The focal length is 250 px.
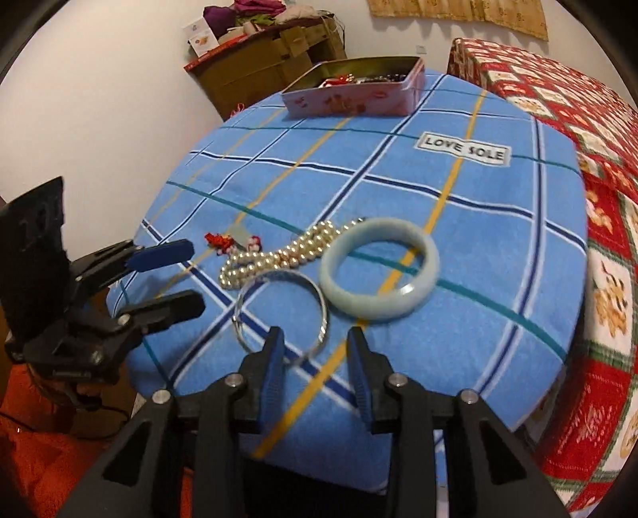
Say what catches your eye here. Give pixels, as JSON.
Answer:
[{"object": "silver ring bangle", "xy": [281, 315]}, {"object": "pale green bangle", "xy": [379, 269]}]

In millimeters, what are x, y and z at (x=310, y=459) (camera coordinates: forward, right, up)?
(99, 0, -97)

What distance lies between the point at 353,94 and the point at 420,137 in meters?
0.115

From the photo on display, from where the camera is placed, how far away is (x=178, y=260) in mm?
178

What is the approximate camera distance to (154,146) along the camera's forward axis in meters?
0.960

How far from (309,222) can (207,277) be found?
0.097 meters

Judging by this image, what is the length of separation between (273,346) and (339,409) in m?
0.049

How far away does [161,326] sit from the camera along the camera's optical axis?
0.365ft

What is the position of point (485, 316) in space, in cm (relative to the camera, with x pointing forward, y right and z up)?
(10.5, 9.2, -2.4)

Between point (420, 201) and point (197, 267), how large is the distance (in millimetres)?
197

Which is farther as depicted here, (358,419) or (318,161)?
(318,161)

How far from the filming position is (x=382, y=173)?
0.198m

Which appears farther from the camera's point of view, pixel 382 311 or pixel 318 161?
pixel 318 161

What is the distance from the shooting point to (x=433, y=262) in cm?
12.1

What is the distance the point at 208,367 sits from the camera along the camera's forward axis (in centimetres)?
14.3

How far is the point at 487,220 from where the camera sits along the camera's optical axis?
134 mm

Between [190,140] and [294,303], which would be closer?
[294,303]

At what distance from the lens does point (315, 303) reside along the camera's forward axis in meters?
0.148
